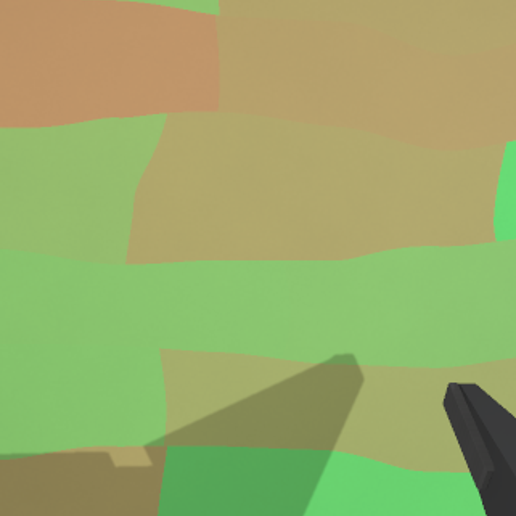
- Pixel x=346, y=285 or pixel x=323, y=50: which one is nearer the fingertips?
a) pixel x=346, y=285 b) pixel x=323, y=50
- a)
